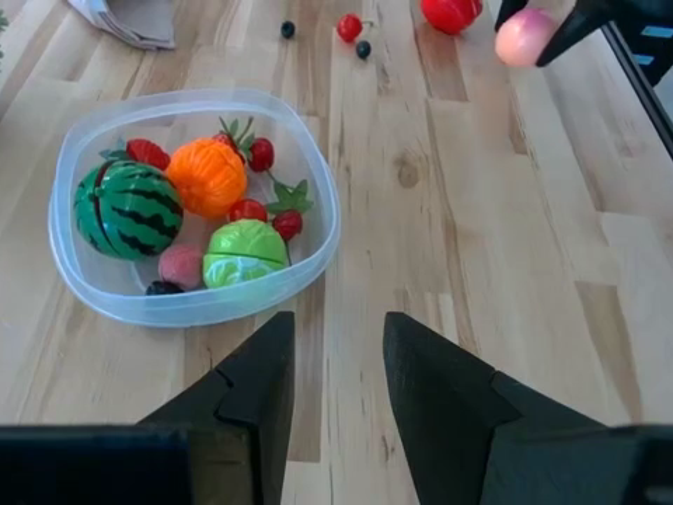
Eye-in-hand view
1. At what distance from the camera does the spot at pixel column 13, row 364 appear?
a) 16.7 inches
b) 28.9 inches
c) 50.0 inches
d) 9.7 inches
d)
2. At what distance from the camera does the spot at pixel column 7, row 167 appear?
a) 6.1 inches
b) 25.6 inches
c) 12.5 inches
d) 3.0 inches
c)
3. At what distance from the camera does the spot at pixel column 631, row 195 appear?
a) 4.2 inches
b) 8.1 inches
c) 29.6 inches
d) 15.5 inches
d)
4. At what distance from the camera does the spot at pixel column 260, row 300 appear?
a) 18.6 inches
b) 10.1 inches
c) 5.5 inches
b)
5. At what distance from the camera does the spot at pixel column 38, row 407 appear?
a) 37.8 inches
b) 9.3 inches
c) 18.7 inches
b)
